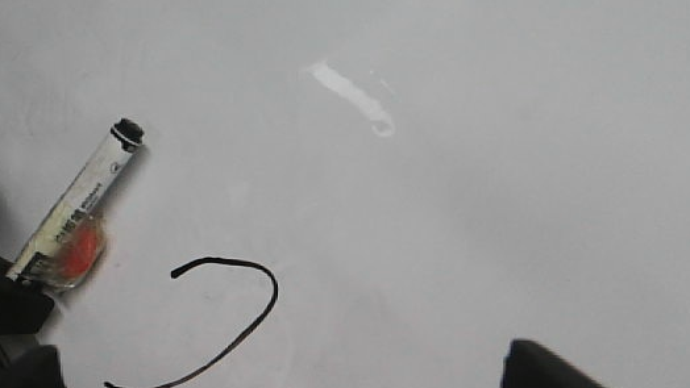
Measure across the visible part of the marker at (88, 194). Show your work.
Actual size ≈ 9.6 cm
Endpoints: (31, 281), (136, 123)
Size in the image = √((136 − 31)² + (281 − 123)²) = 190 px
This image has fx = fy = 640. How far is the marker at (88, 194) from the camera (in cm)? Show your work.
Depth = focal length × actual size / size in the image = 640 × 9.6 / 190 = 32.3 cm
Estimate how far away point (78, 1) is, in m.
0.380
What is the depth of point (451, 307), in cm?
24.6
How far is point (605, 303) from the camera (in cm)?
21.8
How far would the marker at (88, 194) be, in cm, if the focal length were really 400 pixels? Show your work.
Depth = focal length × actual size / size in the image = 400 × 9.6 / 190 = 20.2 cm
